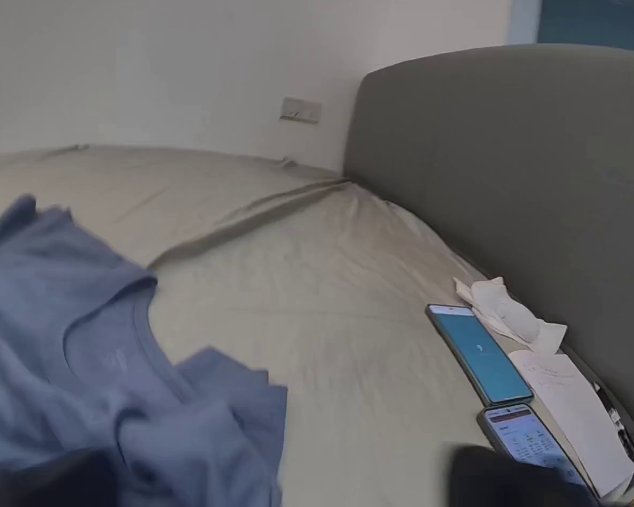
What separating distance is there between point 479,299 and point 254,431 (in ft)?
1.283

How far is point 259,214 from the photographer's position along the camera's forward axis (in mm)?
562

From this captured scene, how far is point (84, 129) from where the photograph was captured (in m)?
1.086

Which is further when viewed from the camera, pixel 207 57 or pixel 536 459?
pixel 207 57

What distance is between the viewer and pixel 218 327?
0.828 ft

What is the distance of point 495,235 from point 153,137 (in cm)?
136.3

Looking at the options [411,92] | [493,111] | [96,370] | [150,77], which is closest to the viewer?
[96,370]

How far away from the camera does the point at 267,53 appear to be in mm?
1174

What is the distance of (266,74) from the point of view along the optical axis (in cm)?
121.8

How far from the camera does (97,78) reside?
1.009m

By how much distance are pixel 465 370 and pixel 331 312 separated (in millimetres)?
155

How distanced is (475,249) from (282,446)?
56.7 centimetres

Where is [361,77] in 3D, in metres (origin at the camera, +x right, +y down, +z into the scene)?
(0.221, -0.838, 1.307)

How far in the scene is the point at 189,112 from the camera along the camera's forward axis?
3.960ft

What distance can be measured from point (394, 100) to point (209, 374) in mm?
1063

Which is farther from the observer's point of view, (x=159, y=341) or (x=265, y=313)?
(x=265, y=313)

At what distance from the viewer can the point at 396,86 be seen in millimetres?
969

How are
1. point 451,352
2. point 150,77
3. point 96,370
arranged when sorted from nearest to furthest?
point 96,370
point 451,352
point 150,77

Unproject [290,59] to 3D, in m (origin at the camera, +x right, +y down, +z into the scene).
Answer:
(-0.096, -0.882, 1.208)

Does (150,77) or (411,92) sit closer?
(411,92)

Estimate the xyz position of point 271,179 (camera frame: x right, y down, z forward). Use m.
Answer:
(-0.133, -0.226, 0.903)

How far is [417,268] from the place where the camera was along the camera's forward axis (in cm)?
49.2

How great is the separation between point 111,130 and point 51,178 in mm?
692
